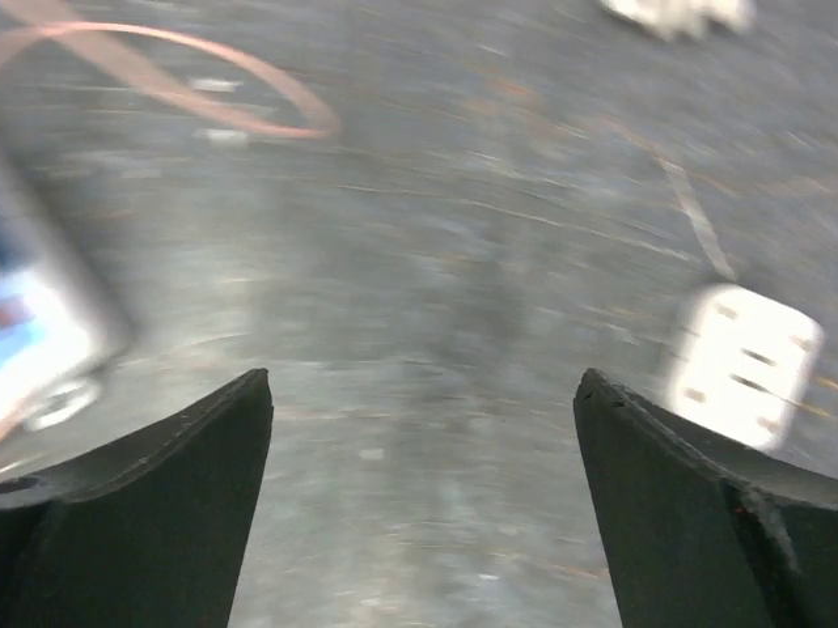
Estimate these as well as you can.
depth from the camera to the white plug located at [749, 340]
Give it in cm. 25.0cm
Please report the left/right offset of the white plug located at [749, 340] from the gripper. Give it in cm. Right 14.4cm
